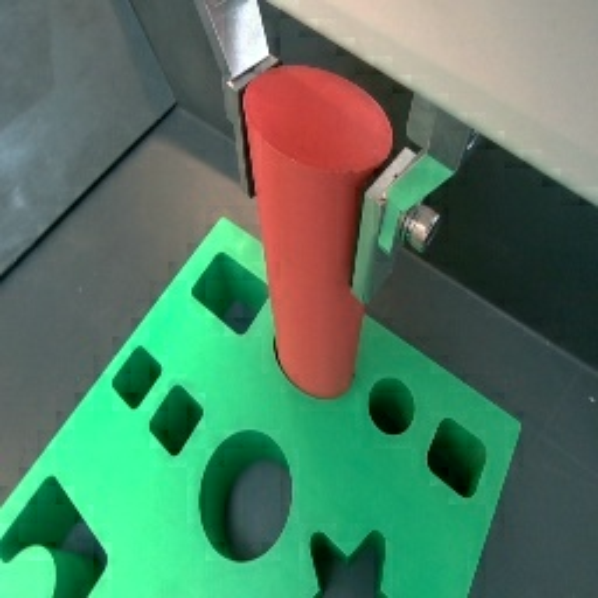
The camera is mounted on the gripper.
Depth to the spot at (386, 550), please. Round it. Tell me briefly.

7 in or so.

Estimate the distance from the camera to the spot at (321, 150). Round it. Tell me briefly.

It's roughly 5 in from the lens.

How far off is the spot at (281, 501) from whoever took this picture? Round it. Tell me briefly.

Its depth is about 9 in.

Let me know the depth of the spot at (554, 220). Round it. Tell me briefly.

It's 9 in away.

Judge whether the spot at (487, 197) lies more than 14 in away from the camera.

No

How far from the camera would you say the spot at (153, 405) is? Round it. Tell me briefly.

Depth: 9 in.

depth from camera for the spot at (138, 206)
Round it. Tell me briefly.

Maybe 15 in.

